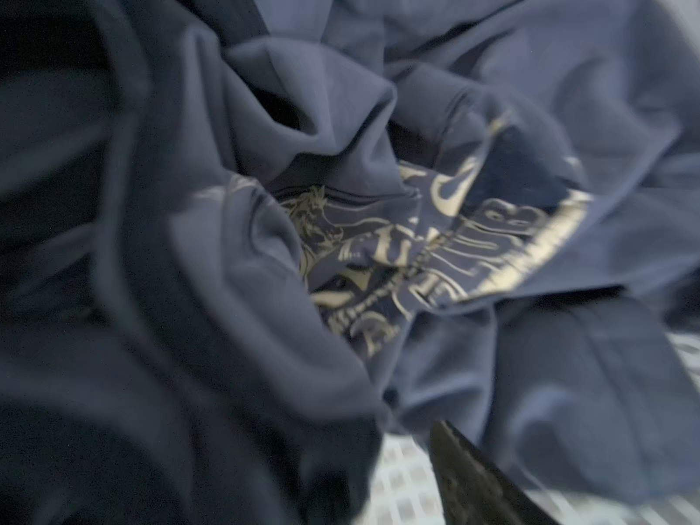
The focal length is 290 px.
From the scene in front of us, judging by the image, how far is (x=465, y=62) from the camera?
5.90 inches

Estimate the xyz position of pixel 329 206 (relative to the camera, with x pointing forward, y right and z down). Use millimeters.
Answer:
(129, -10, -23)

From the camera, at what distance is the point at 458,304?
0.383 feet

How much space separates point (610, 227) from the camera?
12.8cm

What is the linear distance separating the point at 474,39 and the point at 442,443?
0.530 feet

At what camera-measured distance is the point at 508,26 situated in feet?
0.487

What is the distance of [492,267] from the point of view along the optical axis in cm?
11.5

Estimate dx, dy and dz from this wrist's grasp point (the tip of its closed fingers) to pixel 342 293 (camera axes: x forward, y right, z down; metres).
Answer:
(0.031, 0.009, -0.039)

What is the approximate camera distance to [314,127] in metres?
0.108

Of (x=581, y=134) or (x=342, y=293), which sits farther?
(x=581, y=134)

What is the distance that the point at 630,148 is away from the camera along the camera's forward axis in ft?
0.441

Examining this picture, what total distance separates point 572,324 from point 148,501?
15.5 centimetres

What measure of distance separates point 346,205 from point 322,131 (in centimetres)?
3.1

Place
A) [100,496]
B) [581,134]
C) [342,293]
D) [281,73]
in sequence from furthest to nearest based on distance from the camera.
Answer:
[581,134]
[342,293]
[281,73]
[100,496]

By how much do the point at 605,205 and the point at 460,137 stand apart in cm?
5.8

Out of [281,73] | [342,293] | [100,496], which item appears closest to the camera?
[100,496]

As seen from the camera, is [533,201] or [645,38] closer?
[533,201]

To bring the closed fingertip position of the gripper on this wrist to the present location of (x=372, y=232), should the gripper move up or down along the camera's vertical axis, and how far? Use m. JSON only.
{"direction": "up", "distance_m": 0.062}

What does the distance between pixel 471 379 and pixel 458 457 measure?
51 millimetres

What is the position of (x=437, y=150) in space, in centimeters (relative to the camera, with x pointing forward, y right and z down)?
(12.7, 3.5, -4.3)

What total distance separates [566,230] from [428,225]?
46mm

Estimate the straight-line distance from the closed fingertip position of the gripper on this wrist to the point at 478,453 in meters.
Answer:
0.047

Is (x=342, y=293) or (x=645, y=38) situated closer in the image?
(x=342, y=293)

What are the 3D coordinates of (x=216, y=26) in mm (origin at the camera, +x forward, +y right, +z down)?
(98, -47, -78)

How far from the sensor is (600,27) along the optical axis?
0.501 feet

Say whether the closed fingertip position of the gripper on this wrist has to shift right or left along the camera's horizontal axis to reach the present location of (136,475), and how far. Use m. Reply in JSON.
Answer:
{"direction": "left", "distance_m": 0.038}

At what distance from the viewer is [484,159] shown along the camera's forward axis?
0.393ft
